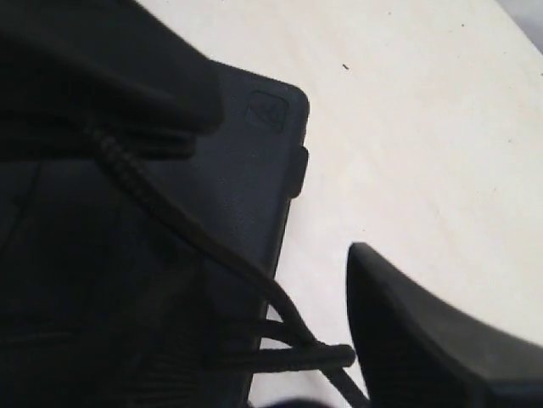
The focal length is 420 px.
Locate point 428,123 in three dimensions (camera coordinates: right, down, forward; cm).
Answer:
(11.2, -4.5, 29.8)

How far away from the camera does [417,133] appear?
294 millimetres

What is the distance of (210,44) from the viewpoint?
286 mm

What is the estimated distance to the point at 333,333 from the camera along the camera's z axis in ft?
0.812

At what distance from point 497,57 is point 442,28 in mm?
48

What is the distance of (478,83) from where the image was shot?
12.36 inches

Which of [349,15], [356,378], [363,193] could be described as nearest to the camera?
[356,378]

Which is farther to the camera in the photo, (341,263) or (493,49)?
(493,49)

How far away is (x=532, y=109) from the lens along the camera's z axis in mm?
315

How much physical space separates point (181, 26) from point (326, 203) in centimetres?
15.4

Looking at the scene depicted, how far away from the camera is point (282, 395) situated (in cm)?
23.5

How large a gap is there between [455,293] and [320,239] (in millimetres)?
93

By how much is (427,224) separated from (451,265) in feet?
0.097

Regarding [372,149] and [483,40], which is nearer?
[372,149]

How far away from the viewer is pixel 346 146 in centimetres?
28.2

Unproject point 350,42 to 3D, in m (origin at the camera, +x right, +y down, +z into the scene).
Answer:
(0.058, -0.104, 0.305)

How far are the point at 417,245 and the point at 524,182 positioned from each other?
9.7cm

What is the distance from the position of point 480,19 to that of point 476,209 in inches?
6.12

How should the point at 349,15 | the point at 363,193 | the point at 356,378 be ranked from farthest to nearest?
the point at 349,15 > the point at 363,193 > the point at 356,378

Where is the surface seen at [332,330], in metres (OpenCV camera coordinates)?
(0.036, 0.084, 0.248)

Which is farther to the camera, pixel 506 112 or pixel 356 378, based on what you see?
pixel 506 112

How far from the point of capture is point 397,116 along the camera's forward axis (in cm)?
29.5

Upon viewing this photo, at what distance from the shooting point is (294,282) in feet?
0.824
